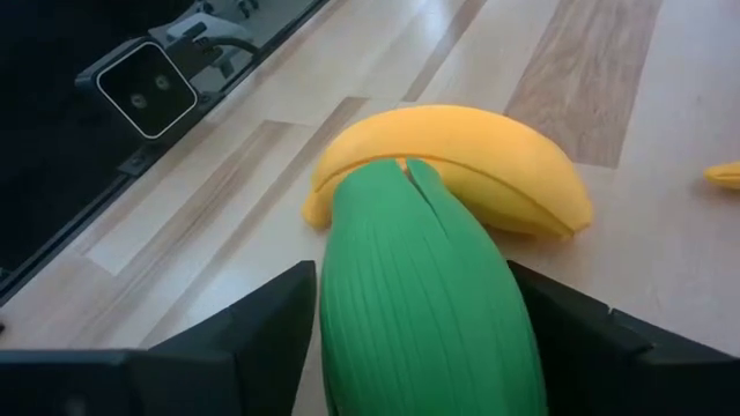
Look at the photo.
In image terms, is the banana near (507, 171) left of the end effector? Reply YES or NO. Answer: NO
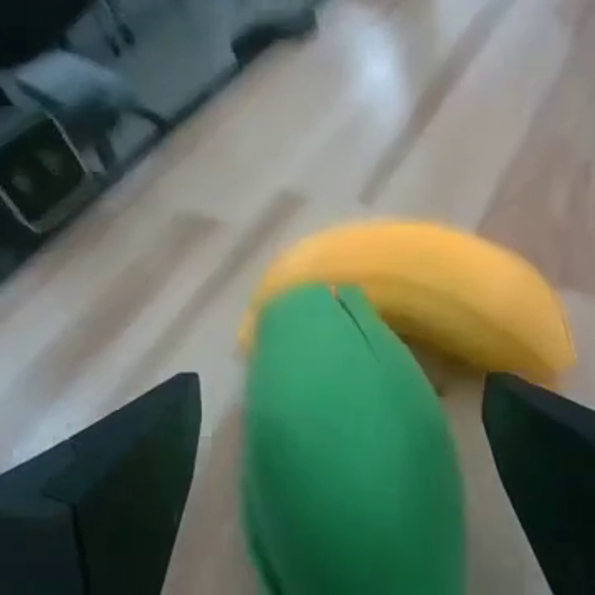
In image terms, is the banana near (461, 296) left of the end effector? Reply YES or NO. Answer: NO
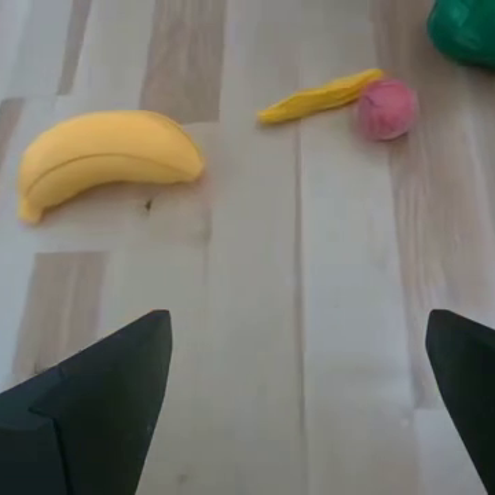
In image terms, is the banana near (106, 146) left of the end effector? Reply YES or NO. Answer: YES
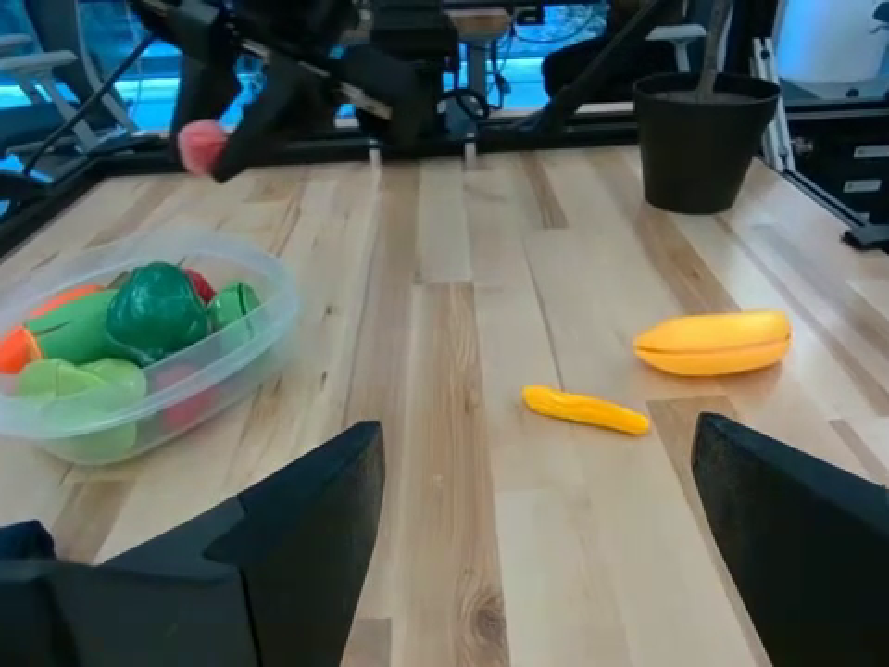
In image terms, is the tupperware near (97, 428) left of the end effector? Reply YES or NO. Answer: YES
